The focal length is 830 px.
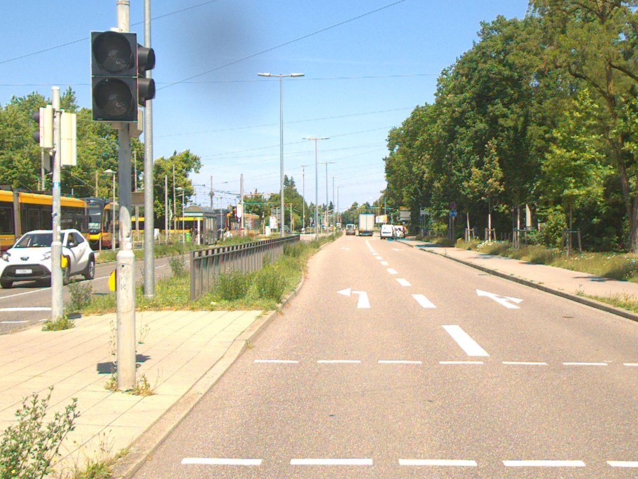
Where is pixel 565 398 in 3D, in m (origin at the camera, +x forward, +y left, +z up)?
(7.30, -2.19, -1.35)

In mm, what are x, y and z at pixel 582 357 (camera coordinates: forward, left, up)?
(9686, -3113, -1334)

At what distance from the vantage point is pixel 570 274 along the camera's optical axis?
24330 mm

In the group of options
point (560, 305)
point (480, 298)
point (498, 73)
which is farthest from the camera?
point (498, 73)

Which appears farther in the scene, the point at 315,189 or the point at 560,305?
the point at 315,189

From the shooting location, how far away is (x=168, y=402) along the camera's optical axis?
716cm

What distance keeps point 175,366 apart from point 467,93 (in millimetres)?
55074

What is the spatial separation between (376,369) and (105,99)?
12.7ft

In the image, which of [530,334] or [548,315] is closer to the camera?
[530,334]

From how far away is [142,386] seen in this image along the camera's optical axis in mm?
7602

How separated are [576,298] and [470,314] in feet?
13.2

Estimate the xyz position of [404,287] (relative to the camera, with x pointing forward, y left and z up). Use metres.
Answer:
(20.96, -2.18, -1.16)

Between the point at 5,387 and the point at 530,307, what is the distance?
34.9ft

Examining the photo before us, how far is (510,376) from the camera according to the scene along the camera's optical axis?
852 cm

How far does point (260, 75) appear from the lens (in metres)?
41.4

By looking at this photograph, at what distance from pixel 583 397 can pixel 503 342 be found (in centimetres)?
342

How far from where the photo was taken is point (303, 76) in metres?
41.5

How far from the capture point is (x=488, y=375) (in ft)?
27.8

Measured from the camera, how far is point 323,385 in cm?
806

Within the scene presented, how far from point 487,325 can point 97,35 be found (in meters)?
7.90

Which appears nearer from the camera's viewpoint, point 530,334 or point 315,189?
point 530,334

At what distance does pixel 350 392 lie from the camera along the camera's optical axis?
25.6 feet

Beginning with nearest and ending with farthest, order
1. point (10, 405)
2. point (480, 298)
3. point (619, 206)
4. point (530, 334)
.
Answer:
1. point (10, 405)
2. point (530, 334)
3. point (480, 298)
4. point (619, 206)
